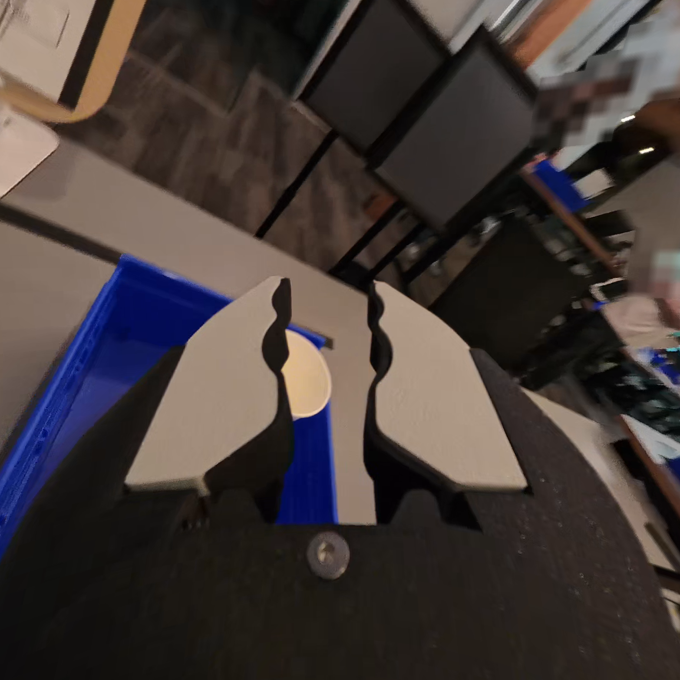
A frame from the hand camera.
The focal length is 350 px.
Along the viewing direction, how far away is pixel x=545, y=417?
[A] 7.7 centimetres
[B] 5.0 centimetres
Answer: [A] 7.7 centimetres
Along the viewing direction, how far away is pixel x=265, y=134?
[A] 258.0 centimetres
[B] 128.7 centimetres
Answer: [A] 258.0 centimetres
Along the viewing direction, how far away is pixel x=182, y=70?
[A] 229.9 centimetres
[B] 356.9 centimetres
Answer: [A] 229.9 centimetres
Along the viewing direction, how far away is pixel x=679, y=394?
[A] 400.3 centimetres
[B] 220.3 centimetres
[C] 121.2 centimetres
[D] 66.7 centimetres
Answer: [A] 400.3 centimetres
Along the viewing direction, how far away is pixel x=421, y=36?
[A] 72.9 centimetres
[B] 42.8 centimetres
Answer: [A] 72.9 centimetres
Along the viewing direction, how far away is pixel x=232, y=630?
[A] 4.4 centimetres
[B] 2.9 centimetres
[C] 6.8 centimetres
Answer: [A] 4.4 centimetres
